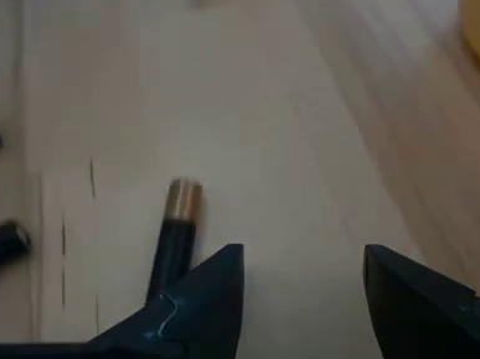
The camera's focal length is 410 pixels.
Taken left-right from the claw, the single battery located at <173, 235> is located 35 mm left.
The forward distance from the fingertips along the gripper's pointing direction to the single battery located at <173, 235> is 6 mm.
